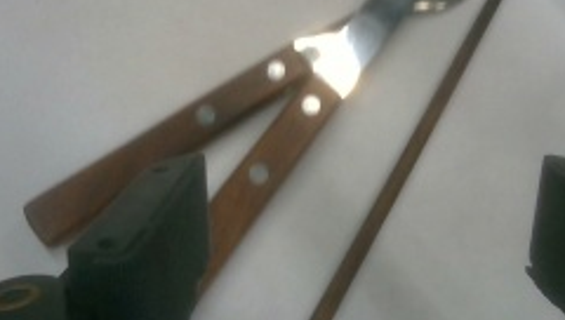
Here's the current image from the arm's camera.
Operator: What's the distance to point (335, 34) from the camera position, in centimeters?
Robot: 17.6
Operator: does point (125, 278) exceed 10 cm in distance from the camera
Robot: No.
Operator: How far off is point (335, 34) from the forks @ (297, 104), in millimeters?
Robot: 32
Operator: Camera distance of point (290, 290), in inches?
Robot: 6.3
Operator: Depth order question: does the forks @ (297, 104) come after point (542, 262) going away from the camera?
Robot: Yes.
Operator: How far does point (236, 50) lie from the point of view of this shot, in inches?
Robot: 7.0
